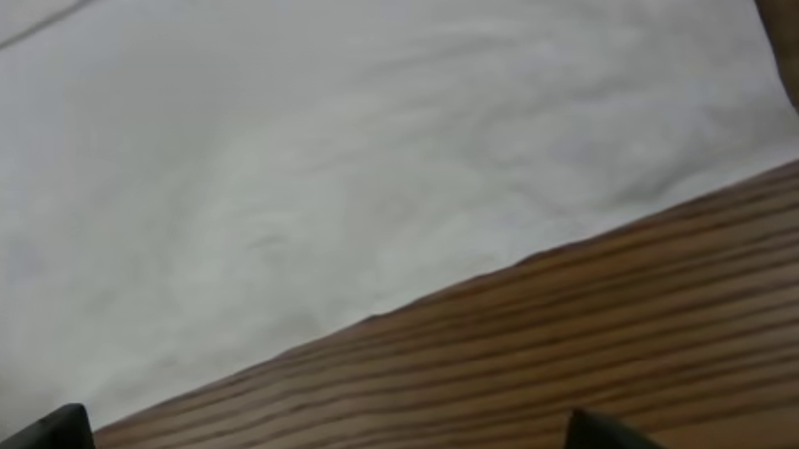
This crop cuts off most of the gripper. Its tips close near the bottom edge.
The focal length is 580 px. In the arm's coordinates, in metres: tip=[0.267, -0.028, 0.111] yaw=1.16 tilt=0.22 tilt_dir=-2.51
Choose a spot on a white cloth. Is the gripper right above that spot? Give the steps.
White cloth: at (388, 96)
Where the gripper would land: (406, 216)
Error right in the image ≈ -0.008 m
Error up in the image ≈ 0.042 m
Image right, in the arm's axes = (cos(yaw), sin(yaw)) = (cos(1.16), sin(1.16)) = (0.399, 0.917)
Image up, in the arm's axes = (-sin(yaw), cos(yaw)) = (-0.917, 0.399)
Move = error right * image right + error up * image up = -0.008 * (0.399, 0.917) + 0.042 * (-0.917, 0.399) = (-0.042, 0.009) m
New position = tip + move = (0.267, -0.028) + (-0.042, 0.009) = (0.225, -0.019) m
Length of the move = sqrt((-0.042)^2 + 0.009^2) = 0.043 m
Lined up (within 0.02 m)? 0.043 >= 0.02, so no
